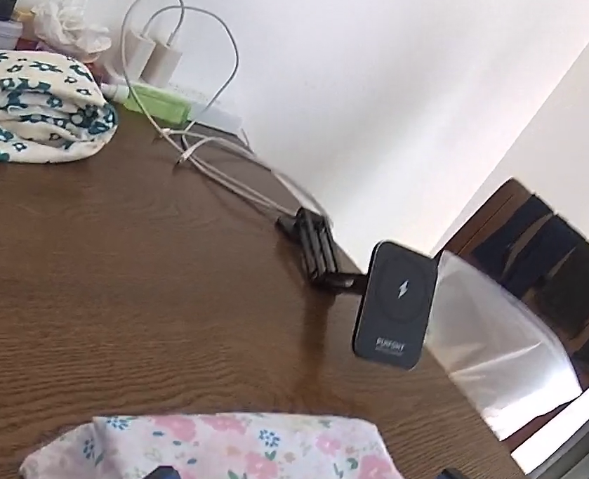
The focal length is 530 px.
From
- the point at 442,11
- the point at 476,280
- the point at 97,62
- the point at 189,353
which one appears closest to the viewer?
the point at 189,353

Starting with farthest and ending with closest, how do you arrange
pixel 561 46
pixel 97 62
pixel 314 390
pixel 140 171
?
pixel 561 46, pixel 97 62, pixel 140 171, pixel 314 390

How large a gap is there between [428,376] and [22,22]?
1.982ft

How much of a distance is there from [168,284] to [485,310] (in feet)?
1.790

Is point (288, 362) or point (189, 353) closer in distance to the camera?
point (189, 353)

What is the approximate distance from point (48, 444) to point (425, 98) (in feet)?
3.159

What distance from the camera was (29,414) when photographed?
206mm

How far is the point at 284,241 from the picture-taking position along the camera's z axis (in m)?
0.529

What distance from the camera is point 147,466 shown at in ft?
0.551

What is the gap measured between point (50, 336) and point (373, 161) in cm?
86.5

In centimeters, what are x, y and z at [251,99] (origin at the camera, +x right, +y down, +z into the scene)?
(-6.8, -22.8, 82.2)

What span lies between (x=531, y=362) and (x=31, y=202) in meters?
0.652

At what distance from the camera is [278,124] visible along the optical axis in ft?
2.883

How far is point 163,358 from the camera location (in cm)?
28.8

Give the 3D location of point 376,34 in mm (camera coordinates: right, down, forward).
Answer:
(136, -362, 852)

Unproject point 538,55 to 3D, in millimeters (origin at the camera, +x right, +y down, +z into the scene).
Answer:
(548, -454, 1073)

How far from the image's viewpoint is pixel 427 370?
46.0cm

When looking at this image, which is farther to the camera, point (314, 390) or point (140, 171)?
point (140, 171)

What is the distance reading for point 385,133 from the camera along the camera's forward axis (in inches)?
39.93

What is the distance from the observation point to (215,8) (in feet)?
2.273

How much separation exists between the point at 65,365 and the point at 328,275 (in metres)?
0.269

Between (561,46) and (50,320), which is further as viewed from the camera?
(561,46)

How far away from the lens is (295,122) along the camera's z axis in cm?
89.3
